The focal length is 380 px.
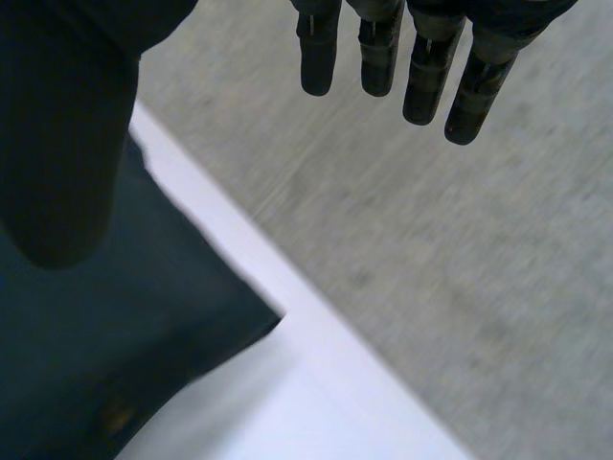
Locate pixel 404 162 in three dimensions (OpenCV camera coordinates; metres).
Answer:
(0.153, -0.097, 0.568)

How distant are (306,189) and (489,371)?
0.388 meters

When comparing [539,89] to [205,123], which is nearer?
[539,89]

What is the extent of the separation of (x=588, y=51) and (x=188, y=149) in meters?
0.629

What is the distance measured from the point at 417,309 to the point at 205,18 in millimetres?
624

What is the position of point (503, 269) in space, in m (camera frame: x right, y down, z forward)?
(0.281, 0.060, 0.526)

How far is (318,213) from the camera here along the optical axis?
623mm

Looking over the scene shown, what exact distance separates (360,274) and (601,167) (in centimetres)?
34.9

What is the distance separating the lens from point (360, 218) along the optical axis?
0.597 m

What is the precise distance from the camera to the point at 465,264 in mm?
544

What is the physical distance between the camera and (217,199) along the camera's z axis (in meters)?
0.653

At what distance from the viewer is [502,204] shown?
0.522 m

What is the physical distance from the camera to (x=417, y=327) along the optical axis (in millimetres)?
574

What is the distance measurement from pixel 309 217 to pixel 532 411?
0.427 m

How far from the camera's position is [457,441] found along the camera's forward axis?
0.560 meters

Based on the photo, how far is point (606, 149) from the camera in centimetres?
47.3

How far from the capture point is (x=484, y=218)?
53.2 centimetres

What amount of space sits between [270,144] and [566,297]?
19.45 inches

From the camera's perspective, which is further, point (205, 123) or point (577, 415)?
point (205, 123)

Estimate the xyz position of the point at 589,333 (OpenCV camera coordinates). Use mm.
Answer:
(378, 141, 493)
